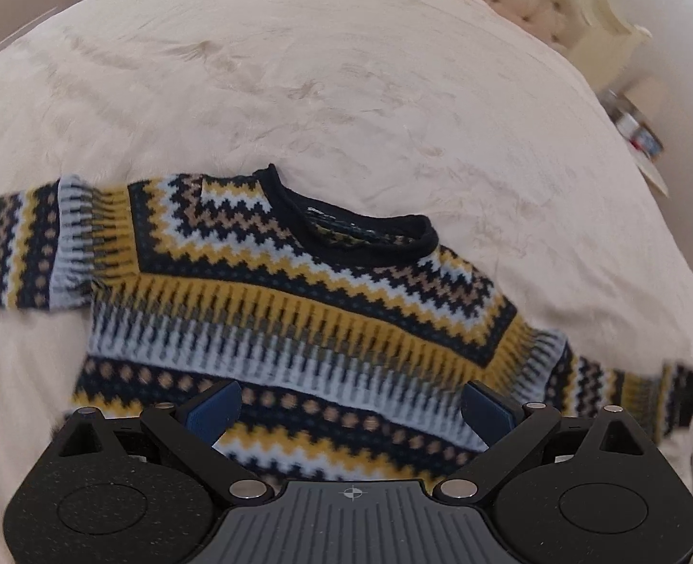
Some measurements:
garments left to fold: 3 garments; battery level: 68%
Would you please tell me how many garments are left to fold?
There are 3 garments left to fold.
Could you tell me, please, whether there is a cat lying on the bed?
No, there isn't.
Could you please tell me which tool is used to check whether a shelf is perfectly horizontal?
A spirit level
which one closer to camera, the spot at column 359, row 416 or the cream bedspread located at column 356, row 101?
The spot at column 359, row 416
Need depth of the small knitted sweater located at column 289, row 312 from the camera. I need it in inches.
Approximately 12 inches
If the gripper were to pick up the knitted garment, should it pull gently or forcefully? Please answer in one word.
Gently
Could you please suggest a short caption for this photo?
Patterned sweater laid out on a bed
